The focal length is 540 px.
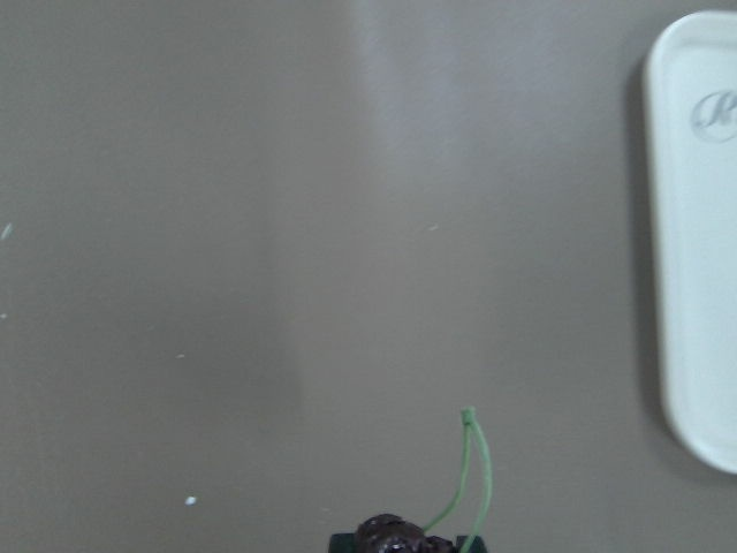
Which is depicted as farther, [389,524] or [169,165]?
[169,165]

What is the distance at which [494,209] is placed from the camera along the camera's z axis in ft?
0.82

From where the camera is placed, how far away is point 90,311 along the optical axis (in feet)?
0.75

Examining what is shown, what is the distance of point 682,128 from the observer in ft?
0.87

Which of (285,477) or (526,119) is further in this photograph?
(526,119)

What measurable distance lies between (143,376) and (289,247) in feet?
0.27

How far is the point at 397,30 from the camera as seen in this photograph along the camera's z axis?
261mm

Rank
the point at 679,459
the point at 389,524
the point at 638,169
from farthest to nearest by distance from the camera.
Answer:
the point at 638,169, the point at 679,459, the point at 389,524

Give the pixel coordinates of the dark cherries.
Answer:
(397,537)

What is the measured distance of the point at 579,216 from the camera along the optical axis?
0.25m

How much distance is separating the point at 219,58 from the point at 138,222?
86 mm

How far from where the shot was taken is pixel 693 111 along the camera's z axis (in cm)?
26.7

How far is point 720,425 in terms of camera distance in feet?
0.79

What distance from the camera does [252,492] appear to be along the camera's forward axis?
0.22m

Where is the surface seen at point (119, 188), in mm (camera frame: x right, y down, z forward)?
(-111, -40, 238)

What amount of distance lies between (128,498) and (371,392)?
10.8 cm

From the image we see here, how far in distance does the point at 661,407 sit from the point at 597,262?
7.2cm

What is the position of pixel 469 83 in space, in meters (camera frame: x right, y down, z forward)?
(0.049, -0.095, 0.260)
